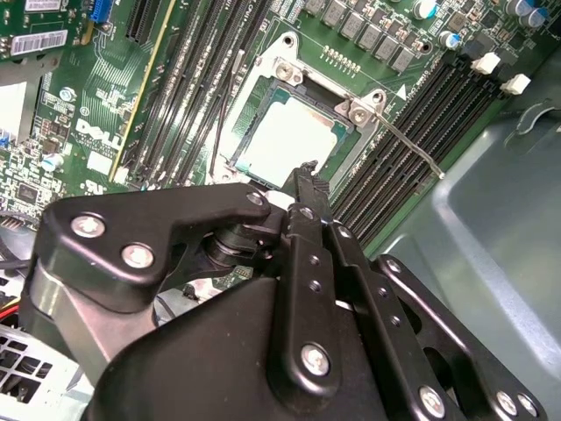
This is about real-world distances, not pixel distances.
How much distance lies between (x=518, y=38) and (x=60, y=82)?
239 millimetres

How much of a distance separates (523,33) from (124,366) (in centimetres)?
21.7

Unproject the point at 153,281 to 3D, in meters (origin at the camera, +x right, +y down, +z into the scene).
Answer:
(-0.025, 0.015, 0.069)

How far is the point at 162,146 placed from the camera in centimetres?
20.1

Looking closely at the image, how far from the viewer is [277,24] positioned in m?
0.17

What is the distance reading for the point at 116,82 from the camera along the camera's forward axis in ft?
0.61

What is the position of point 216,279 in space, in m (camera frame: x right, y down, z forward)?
(-0.046, 0.053, 0.258)

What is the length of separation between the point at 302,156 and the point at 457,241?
9.4 cm

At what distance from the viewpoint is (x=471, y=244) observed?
0.17 m

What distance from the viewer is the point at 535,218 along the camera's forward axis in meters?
0.15

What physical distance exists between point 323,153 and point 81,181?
0.498 feet

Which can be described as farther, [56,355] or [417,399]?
[56,355]

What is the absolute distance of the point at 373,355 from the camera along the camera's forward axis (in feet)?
0.27

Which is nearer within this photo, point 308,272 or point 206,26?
point 308,272

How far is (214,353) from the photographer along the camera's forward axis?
0.06 metres

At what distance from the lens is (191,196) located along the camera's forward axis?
3.92 inches

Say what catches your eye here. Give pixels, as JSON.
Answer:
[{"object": "thin wire locking lever", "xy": [421, 152]}]

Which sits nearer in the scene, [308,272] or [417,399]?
[417,399]
